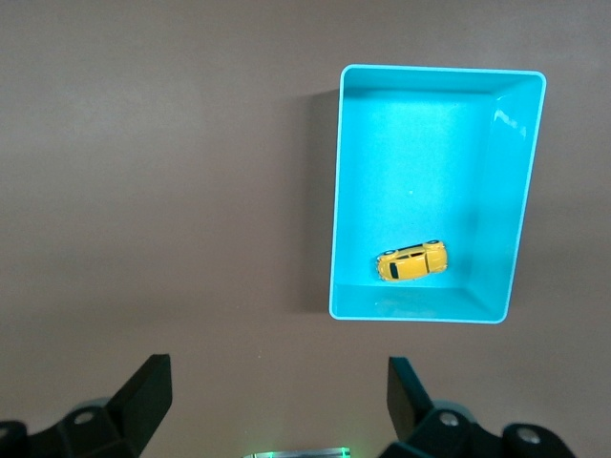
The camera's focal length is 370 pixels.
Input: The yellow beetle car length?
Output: 10.5 cm
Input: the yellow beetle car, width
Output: 4.8 cm
